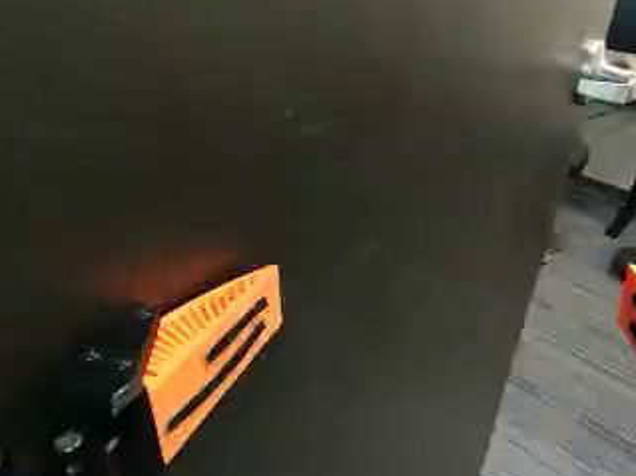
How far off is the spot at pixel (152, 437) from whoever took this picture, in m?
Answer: about 0.140 m
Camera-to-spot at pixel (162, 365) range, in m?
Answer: about 0.142 m
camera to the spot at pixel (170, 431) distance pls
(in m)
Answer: about 0.147 m
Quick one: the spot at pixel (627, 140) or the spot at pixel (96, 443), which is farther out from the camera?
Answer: the spot at pixel (627, 140)
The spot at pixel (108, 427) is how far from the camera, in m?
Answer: about 0.130 m
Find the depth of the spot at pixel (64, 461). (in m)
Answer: about 0.121 m
